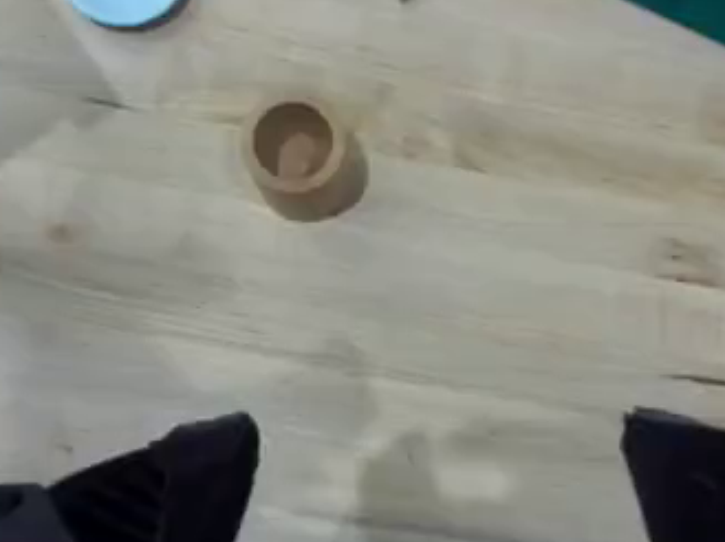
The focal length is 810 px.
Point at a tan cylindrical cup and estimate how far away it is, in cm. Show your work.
Pixel: (305, 157)
Edges: (274, 100), (331, 214)
Span in the image = √((331 - 274)² + (214 - 100)²) = 127 px
True span ≈ 7.0 cm
Distance from the camera = focal length · true span / span in the image = 810 · 7.0 / 127 = 44.6 cm
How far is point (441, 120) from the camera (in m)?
0.501
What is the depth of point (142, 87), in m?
0.494
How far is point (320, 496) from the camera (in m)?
0.478
